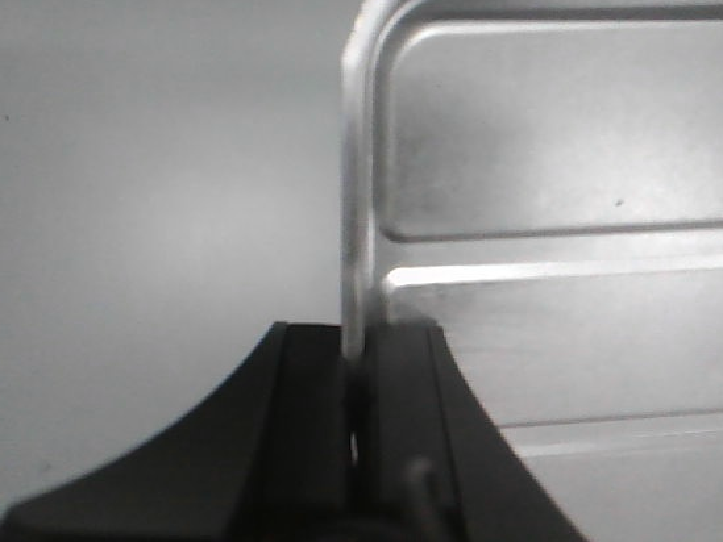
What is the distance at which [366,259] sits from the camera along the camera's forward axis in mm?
125

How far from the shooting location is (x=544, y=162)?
134mm

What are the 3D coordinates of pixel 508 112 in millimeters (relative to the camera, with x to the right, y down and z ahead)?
(30, -32, 130)

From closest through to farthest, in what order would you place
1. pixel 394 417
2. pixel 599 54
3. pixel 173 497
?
pixel 173 497, pixel 394 417, pixel 599 54

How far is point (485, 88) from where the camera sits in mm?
127

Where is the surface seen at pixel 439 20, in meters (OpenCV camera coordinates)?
(0.014, -0.046, 0.117)

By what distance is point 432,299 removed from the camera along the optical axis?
13.5cm

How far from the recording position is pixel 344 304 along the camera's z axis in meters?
0.118

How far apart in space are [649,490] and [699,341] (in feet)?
0.132

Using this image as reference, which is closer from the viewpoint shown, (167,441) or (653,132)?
(167,441)

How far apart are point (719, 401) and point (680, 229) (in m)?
0.045

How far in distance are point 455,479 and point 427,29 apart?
0.080 meters

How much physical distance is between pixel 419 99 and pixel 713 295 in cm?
8.0

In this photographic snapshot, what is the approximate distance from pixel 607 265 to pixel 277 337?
0.075m

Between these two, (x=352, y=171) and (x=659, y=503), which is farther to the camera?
(x=659, y=503)

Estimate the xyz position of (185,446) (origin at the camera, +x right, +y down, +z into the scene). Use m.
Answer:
(-0.020, 0.020, 0.076)

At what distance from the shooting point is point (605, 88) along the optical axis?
132 mm

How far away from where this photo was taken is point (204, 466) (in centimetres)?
7.1

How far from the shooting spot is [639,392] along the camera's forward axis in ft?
0.505

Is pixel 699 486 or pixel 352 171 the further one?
pixel 699 486

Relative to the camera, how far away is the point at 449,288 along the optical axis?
0.445 feet

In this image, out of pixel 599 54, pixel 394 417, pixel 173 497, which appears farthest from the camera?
pixel 599 54
